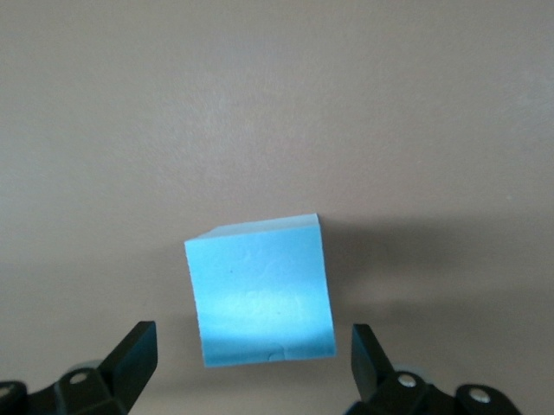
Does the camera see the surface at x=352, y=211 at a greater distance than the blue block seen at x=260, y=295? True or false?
True.
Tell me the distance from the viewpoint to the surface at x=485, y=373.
199 mm.
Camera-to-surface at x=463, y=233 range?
195 mm.
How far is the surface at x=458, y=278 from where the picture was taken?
197 mm.
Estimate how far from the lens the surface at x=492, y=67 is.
187 mm.
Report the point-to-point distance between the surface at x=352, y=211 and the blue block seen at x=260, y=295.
88 mm.
